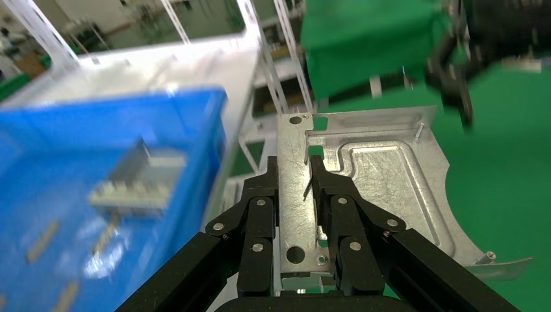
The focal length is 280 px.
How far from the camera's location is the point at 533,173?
1.489 feet

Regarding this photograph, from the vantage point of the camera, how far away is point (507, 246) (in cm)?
39.2

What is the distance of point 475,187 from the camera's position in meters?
0.47

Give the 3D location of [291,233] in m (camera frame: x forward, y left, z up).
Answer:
(0.137, -0.007, -0.036)

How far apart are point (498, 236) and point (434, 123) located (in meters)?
0.27

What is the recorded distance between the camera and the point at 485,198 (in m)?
0.45

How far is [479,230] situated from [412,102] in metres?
0.35

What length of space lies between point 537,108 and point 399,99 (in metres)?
0.26

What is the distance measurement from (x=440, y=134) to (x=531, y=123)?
0.15 metres

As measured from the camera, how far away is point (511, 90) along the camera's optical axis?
0.60m

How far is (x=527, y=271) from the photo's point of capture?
1.191 ft

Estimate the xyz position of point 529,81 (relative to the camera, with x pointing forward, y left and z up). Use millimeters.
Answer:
(596, -540, 166)

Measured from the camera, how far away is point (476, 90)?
0.63m

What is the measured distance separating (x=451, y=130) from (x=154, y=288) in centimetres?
63.4

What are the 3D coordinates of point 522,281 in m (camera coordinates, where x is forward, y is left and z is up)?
(0.356, -0.313, -0.155)

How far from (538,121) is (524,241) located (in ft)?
0.88

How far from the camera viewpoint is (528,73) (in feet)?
2.01

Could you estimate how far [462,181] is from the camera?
19.00 inches
